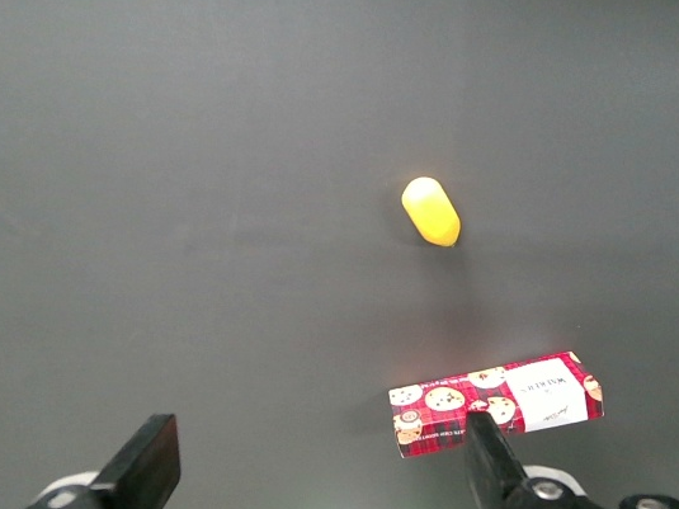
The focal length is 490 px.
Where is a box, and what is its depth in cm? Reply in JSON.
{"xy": [543, 392], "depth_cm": 55.4}
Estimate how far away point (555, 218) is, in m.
0.583
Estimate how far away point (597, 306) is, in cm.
60.8
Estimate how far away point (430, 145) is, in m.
0.561
